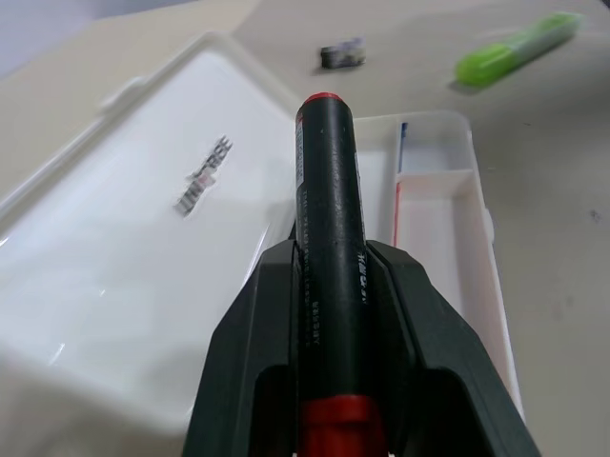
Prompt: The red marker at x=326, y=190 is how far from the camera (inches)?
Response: It's roughly 4.1 in from the lens.

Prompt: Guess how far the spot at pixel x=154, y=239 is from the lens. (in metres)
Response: The camera is 0.132 m from the spot at pixel x=154, y=239.

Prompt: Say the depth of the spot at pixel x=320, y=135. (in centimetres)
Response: About 11.6 cm from the camera.

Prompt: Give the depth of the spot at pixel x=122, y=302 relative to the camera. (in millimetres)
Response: It's 116 mm away.

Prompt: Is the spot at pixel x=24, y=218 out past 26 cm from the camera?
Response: no

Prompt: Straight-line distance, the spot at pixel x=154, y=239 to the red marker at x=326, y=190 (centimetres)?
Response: About 6.7 cm apart.

